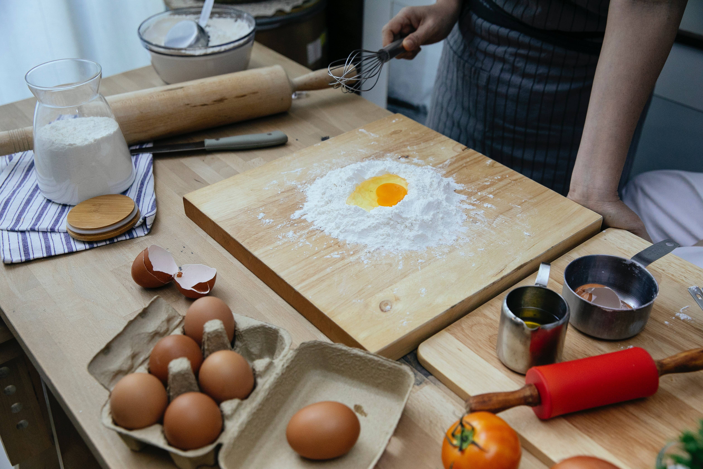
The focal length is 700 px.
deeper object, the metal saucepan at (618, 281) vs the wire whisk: the wire whisk
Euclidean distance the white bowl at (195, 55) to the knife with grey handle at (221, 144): 14.6 centimetres
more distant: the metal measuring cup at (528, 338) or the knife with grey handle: the knife with grey handle
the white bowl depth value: 96.8 centimetres
